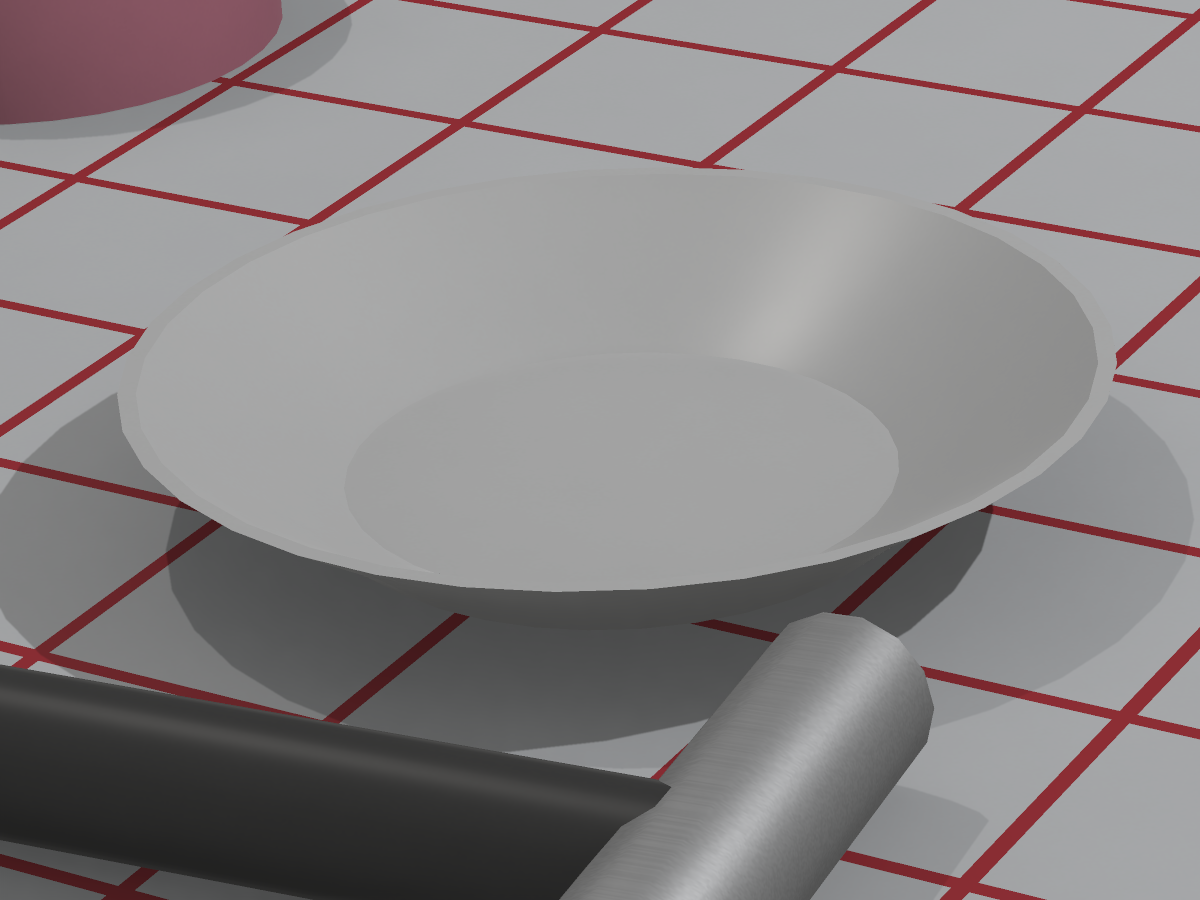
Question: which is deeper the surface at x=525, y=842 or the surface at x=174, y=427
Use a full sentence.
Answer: Looking at the surface at x=525, y=842 and the surface at x=174, y=427, the one further back is the surface at x=174, y=427.

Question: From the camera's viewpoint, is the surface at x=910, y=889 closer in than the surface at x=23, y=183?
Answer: yes

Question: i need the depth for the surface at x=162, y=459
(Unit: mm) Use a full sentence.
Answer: In camera coordinates, the surface at x=162, y=459 has a depth of 780 mm.

